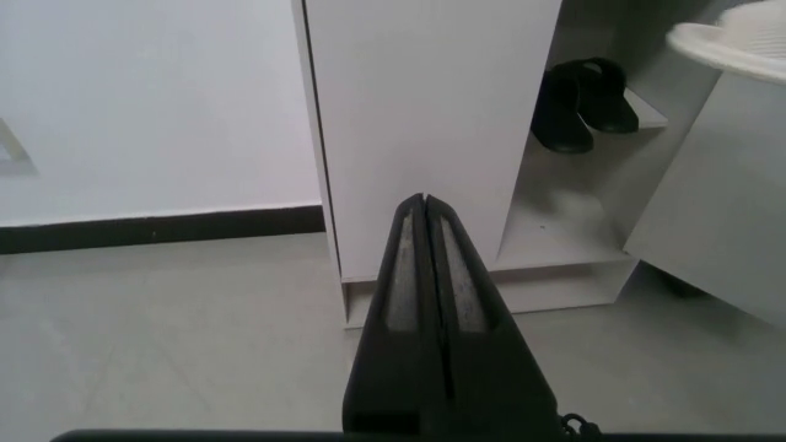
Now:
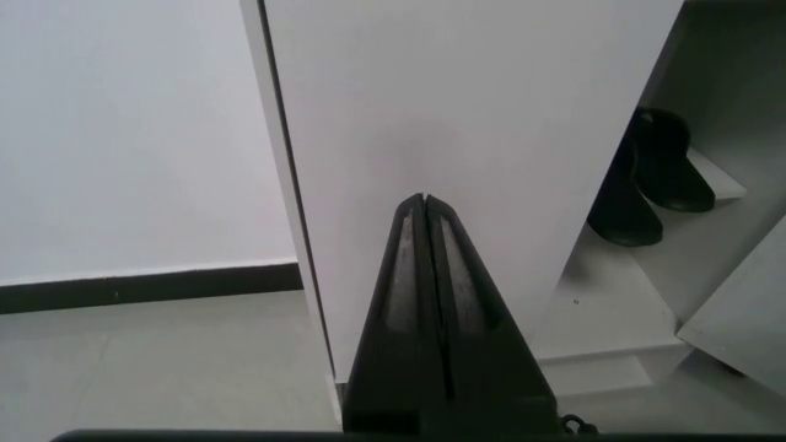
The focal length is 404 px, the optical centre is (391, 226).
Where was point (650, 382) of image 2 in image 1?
[606, 294]
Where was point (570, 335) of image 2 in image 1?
[536, 250]
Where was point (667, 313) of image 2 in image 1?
[617, 234]
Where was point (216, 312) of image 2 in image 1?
[239, 249]
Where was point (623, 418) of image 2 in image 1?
[583, 326]
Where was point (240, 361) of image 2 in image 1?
[261, 286]
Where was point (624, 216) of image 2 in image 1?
[565, 132]
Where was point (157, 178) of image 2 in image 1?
[196, 125]
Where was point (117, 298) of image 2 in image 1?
[154, 238]
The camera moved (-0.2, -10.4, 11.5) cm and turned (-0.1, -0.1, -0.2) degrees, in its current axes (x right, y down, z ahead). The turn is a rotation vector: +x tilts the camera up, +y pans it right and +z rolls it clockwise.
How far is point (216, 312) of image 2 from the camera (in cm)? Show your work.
Same point in image 1: (239, 249)
Lens distortion: small
Without the rotation = (239, 249) rotated by (0.1, 0.1, 0.2) degrees = (240, 248)
Disparity in y = 248 - 312 = -64 px
Pixels from centre = 248 - 226 = 22 px
Depth = (focal length × move down - pixels from centre × move ahead) / disparity = (404 × (-10.4) - 22 × 11.5) / (-64) = (-4201.6 - 253) / (-64) = -4454.6 / (-64) = 69.6 cm
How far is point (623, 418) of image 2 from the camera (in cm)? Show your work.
Same point in image 1: (583, 326)
Lens distortion: small
Without the rotation = (583, 326) rotated by (0.1, 0.1, 0.2) degrees = (583, 326)
Disparity in y = 326 - 418 = -92 px
Pixels from centre = 326 - 226 = 100 px
Depth = (focal length × move down - pixels from centre × move ahead) / disparity = (404 × (-10.4) - 100 × 11.5) / (-92) = (-4201.6 - 1150) / (-92) = -5351.6 / (-92) = 58.2 cm
